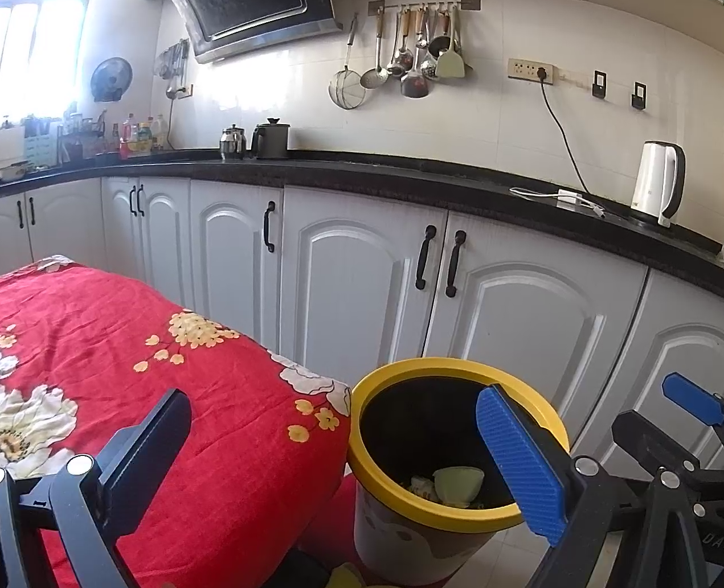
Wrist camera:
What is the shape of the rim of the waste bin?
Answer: Round, like a ring
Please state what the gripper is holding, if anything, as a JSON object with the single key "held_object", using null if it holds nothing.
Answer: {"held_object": null}
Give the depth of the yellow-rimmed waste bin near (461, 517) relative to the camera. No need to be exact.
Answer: Its depth is about 10 inches.
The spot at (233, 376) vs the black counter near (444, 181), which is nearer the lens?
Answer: The nearer one is the spot at (233, 376).
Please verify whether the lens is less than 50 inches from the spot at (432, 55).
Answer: yes
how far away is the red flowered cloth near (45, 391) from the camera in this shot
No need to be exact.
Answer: Maybe 9 inches.
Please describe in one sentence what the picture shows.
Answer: The picture shows a kitchen with white cabinets beneath a dark counter, utensils hanging on the wall, a red floral cloth on the left, and a yellow-rimmed waste bin in front of the cabinets, with blue-tipped gripper jaws in the foreground.
